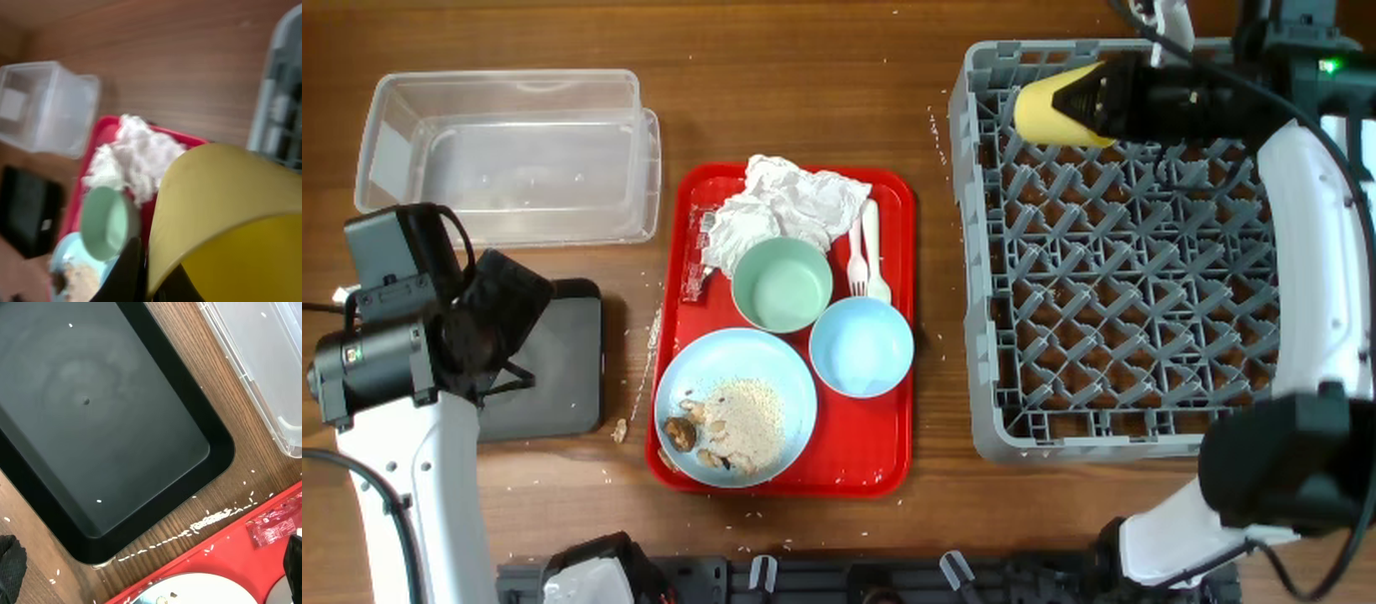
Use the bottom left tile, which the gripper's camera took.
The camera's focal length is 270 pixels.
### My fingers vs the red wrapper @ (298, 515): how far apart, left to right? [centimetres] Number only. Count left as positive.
-16.5

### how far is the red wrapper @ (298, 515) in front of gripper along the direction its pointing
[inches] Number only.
7.0

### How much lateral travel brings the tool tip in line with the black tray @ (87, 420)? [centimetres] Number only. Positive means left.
6.9

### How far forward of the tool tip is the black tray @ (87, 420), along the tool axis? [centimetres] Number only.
19.7

